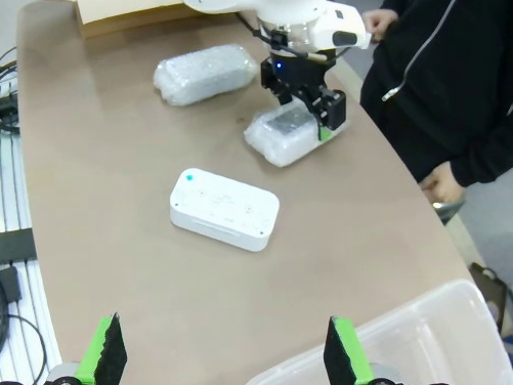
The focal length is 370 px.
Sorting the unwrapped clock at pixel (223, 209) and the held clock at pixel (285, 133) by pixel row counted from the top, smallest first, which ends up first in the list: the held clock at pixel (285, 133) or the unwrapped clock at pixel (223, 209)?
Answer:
the held clock
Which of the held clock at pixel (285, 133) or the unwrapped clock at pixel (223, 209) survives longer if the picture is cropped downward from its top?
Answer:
the unwrapped clock
